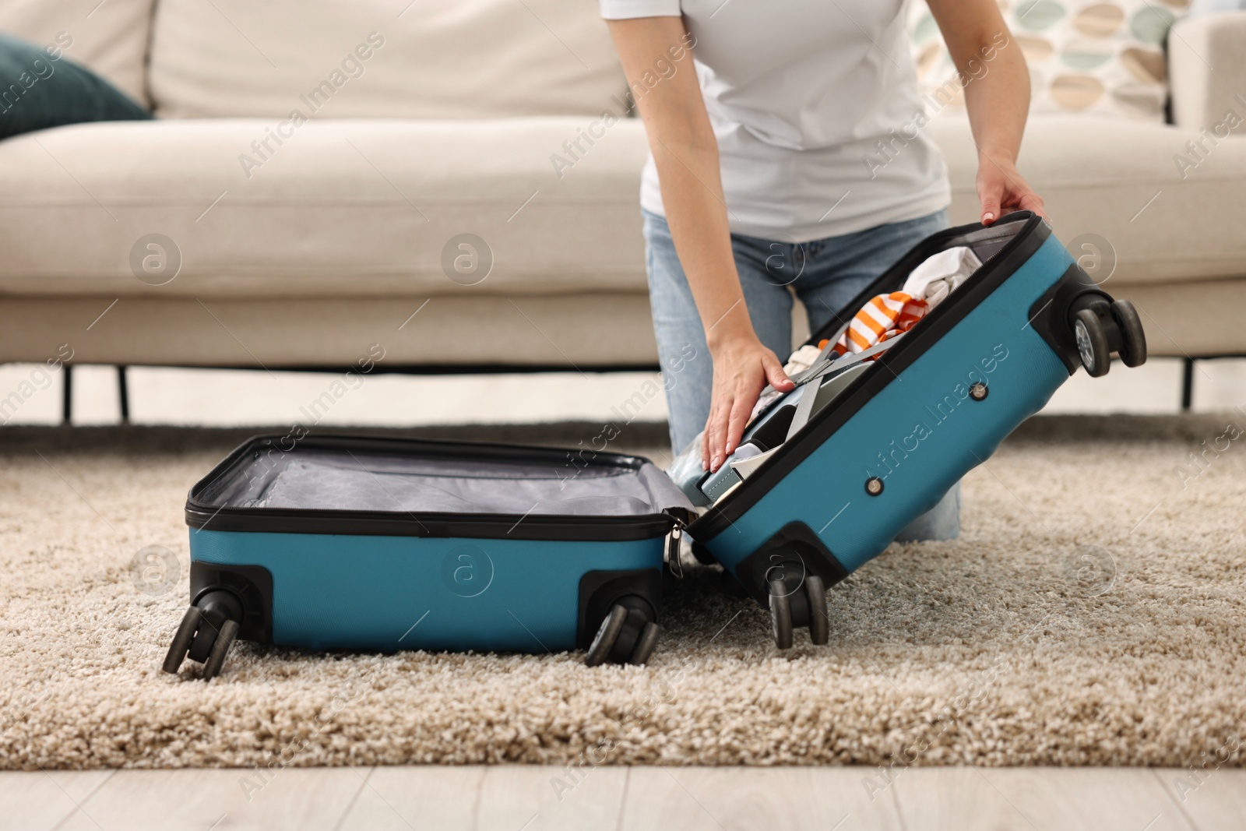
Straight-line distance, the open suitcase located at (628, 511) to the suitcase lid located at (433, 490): 19 centimeters.
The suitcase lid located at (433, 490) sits 127 centimeters from the camera.
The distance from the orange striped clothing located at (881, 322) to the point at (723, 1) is 32 centimeters.
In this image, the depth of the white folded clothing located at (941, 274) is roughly 125 centimeters.
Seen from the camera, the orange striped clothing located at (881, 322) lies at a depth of 124 centimeters.
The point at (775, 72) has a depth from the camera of 139 centimeters.
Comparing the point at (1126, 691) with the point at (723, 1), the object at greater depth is the point at (723, 1).
